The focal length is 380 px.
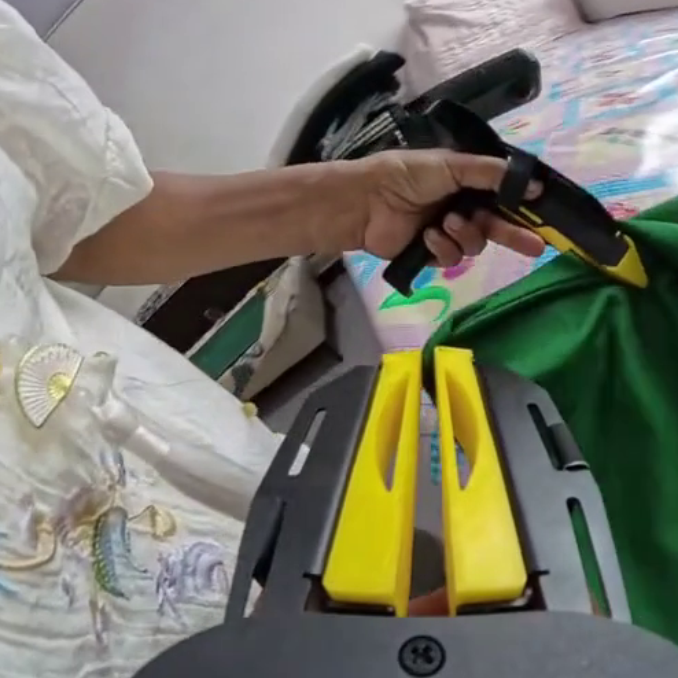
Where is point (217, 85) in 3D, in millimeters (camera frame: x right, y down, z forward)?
(-807, -1516, 2077)

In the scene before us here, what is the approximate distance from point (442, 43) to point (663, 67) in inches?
62.05

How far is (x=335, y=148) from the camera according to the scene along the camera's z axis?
1.571m

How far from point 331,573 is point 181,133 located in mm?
2716

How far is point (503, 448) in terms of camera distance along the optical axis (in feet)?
0.249

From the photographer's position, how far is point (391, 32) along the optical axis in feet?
6.427

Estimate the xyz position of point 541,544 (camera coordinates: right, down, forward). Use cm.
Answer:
(3.4, 3.6, 5.5)

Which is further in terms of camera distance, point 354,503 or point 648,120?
point 648,120

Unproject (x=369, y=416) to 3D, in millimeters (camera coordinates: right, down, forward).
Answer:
(7, 19, 93)

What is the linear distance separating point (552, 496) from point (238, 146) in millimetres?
2625

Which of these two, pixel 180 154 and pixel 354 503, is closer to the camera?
pixel 354 503

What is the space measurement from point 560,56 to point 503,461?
6.503ft

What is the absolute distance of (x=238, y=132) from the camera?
7.333 feet

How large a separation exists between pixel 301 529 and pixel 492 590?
3.7cm

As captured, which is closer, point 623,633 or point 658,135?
point 623,633

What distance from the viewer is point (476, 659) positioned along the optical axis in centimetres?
3.9

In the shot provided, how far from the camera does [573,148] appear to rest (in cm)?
61.6

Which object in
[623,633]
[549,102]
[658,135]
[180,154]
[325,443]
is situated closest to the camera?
[623,633]

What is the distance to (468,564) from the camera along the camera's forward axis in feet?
0.185

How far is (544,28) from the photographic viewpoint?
1675 mm

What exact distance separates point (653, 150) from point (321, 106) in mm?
1381

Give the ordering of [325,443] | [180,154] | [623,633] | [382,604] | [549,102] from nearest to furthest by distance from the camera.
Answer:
[623,633] → [382,604] → [325,443] → [549,102] → [180,154]

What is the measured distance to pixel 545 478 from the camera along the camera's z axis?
67 millimetres
